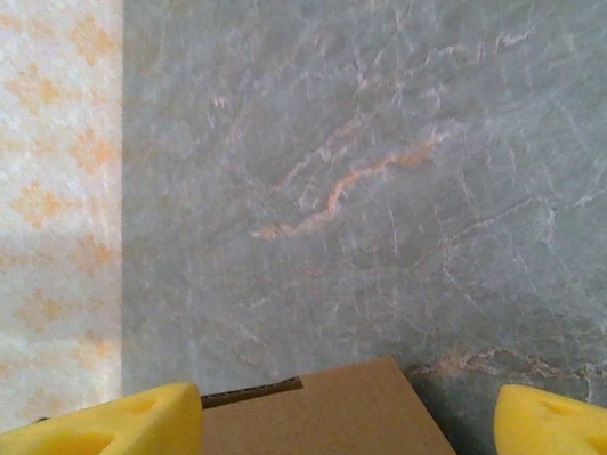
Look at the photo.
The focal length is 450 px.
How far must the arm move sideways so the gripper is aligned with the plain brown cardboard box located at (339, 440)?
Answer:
left 0.4 cm
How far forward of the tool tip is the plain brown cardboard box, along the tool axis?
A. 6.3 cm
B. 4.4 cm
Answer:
B. 4.4 cm
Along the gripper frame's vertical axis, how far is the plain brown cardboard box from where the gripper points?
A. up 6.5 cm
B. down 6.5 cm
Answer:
B. down 6.5 cm
